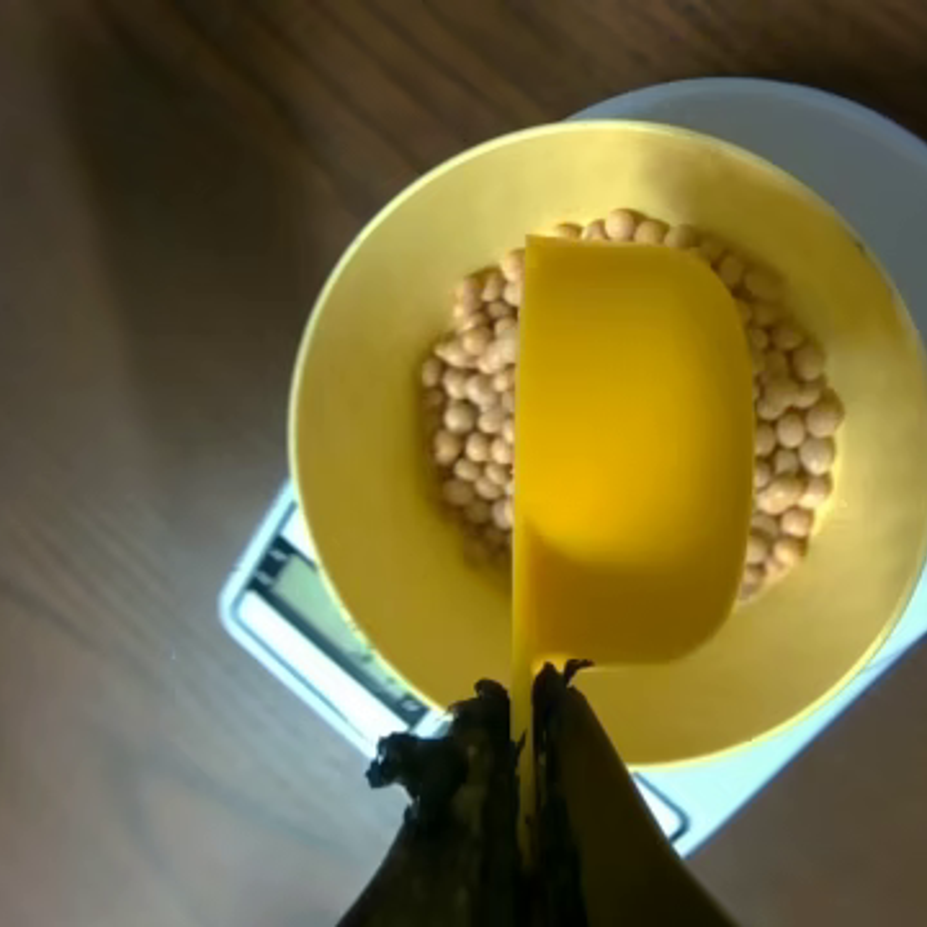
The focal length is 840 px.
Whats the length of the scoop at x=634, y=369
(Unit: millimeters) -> Probably 55 mm.
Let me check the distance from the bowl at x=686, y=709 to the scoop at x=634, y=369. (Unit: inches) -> Estimated: 3.5 in.
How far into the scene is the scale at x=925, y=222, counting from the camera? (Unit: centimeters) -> I'd estimate 16.8 cm.
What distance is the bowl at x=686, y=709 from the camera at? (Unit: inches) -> Depth: 6.5 in.
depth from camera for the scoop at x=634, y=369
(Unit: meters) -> Around 0.104 m.
